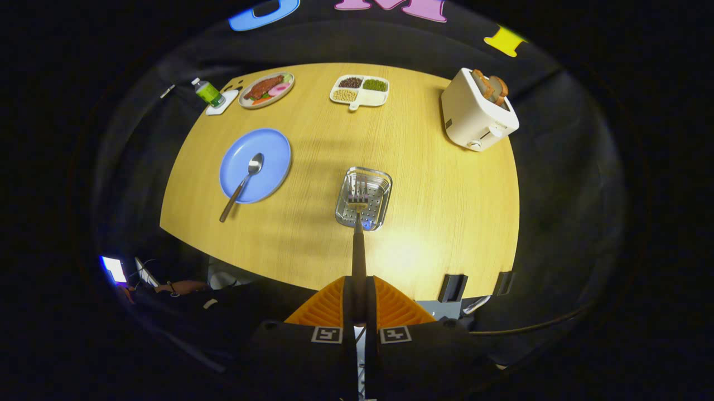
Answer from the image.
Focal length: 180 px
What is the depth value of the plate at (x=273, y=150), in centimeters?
39.0 centimeters from the camera.
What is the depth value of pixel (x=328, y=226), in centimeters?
37.3 centimeters from the camera.
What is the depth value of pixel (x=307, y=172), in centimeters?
39.0 centimeters from the camera.
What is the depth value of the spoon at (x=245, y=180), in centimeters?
36.7 centimeters from the camera.
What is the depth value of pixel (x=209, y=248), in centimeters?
37.1 centimeters from the camera.
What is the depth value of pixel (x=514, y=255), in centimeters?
35.0 centimeters from the camera.
